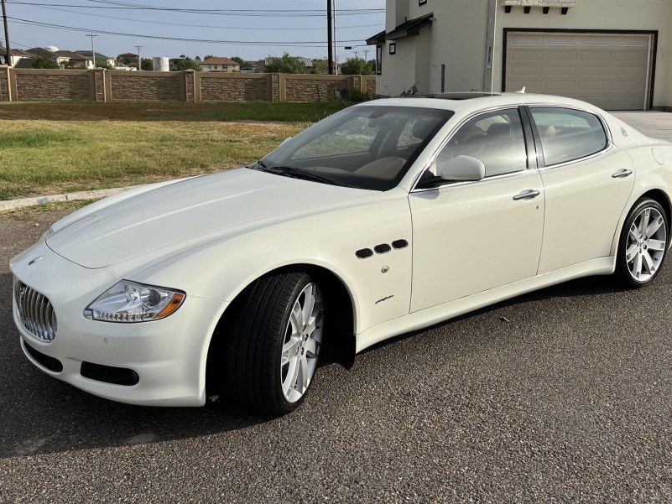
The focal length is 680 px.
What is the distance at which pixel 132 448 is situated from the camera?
3115mm

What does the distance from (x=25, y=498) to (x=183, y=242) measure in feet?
4.19

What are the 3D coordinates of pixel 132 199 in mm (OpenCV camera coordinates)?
(-1313, -340, 4383)

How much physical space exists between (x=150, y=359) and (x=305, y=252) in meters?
0.87

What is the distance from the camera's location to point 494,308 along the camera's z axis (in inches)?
193

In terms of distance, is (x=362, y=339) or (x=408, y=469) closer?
(x=408, y=469)

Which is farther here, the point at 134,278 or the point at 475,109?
the point at 475,109

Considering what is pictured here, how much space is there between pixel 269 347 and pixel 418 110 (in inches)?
84.7

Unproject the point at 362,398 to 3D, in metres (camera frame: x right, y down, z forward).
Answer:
(0.14, 0.78, 3.59)

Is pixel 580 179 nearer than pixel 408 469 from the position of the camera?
No

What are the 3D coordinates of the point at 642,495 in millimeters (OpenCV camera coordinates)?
(1252, 994, 2739)

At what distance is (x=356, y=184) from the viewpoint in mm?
3965

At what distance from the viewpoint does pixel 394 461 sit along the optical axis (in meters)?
2.99

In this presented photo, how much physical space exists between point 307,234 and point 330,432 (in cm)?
97

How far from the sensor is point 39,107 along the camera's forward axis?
32.5 meters

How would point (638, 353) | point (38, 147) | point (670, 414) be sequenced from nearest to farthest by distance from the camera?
point (670, 414) → point (638, 353) → point (38, 147)

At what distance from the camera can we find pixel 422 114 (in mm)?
4435

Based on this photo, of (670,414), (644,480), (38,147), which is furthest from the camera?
(38,147)

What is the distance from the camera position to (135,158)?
1265 centimetres

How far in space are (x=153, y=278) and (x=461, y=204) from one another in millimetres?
1870

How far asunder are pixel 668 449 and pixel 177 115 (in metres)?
26.2

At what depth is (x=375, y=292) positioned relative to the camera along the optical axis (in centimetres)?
359

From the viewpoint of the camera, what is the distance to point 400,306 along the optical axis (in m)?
3.75
